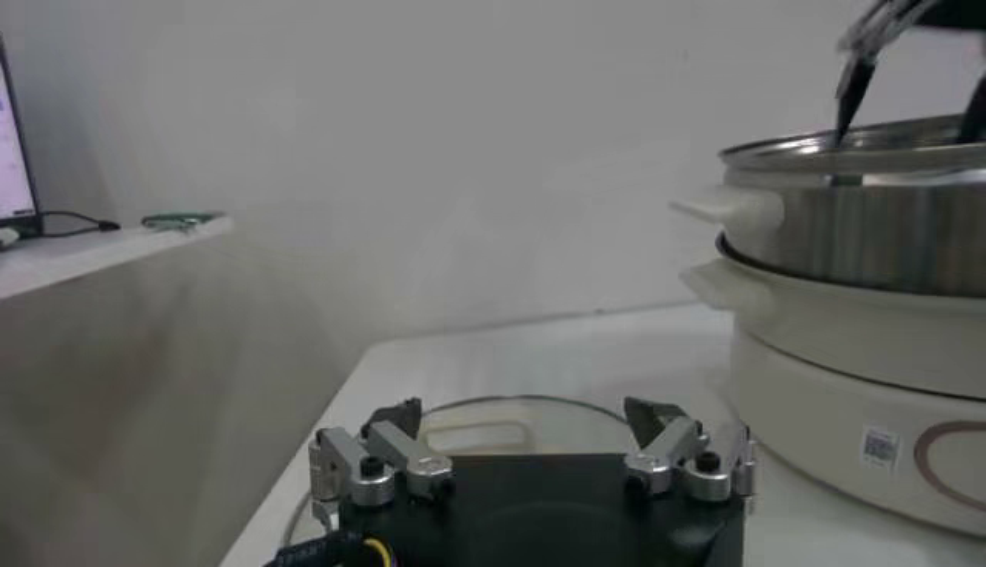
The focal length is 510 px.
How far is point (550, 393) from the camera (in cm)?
51.3
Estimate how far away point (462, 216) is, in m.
0.689
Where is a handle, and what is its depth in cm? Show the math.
Position in the image: (727, 290)
Opposite edges: (717, 309), (739, 274)
Span in pixels = √((739 − 717)² + (309 − 274)²) = 41 px
Actual span ≈ 2.9 cm
Distance = focal length × actual span / span in pixels = 510 × 2.9 / 41 = 36.1 cm
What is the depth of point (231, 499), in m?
0.849
